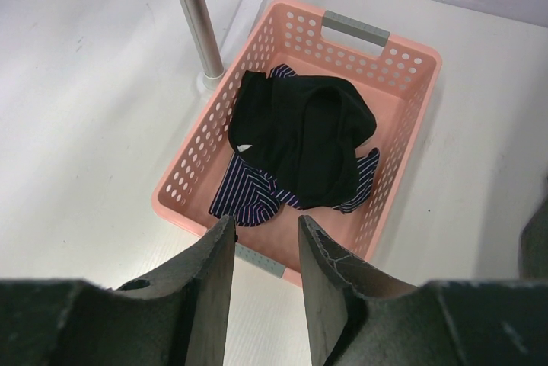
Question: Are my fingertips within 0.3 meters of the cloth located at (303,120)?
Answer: yep

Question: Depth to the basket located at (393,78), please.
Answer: 0.413 meters

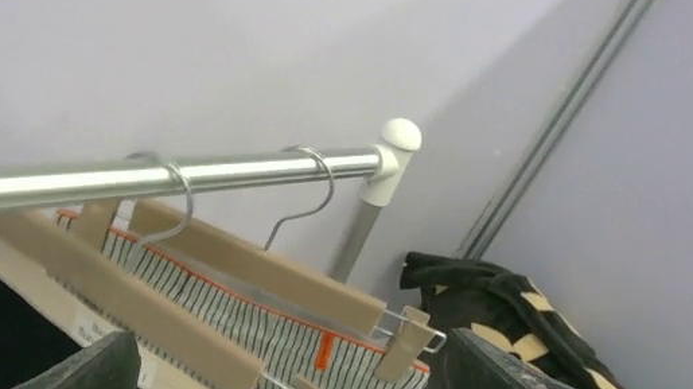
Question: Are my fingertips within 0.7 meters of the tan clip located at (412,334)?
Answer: yep

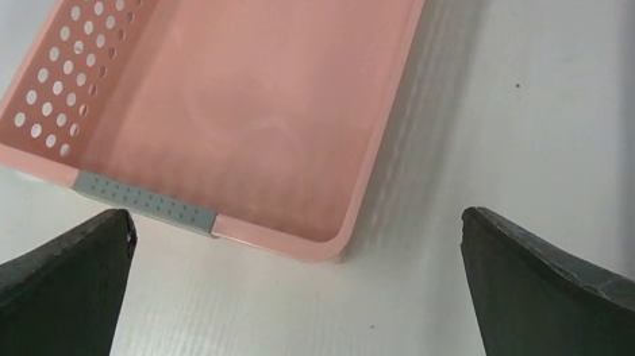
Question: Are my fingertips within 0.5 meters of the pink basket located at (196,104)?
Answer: yep

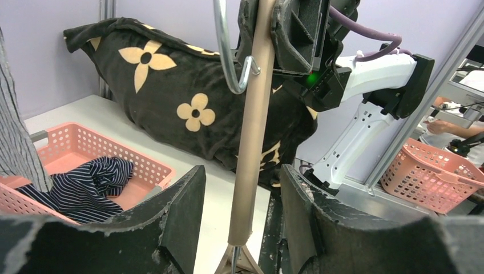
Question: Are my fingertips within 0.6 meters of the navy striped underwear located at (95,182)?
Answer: yep

